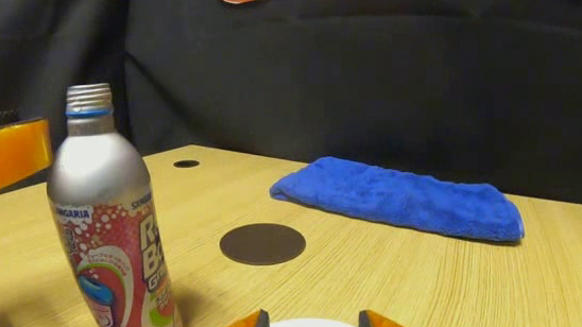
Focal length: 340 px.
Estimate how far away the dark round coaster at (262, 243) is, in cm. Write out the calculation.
True size ≈ 9.2 cm
Opposite edges: (219, 244), (305, 244)
Apparent size = 305 - 219 = 86 px
Depth = focal length · true size / apparent size = 340 · 9.2 / 86 = 36.4 cm
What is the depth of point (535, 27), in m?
0.35
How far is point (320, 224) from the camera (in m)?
0.40
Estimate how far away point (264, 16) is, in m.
0.59
